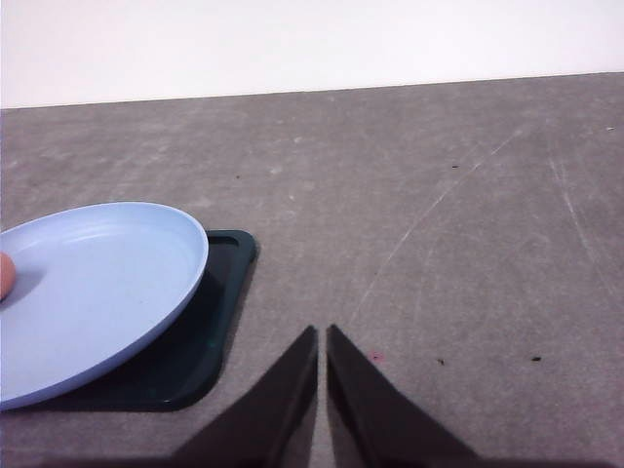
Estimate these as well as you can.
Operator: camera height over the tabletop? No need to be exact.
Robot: 208 millimetres
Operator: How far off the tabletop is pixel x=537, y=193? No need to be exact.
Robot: 0 millimetres
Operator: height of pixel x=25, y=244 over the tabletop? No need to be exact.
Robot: 19 millimetres
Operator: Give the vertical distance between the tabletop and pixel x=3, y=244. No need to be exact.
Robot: 24 millimetres
